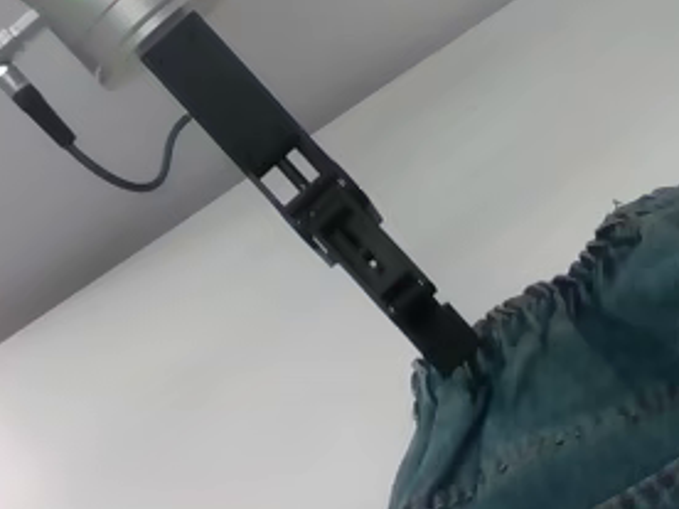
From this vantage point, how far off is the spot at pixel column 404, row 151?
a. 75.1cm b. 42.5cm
a

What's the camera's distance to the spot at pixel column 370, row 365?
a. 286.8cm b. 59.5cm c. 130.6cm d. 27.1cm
b

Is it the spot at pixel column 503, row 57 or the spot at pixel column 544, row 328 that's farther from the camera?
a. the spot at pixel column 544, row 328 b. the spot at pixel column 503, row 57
b

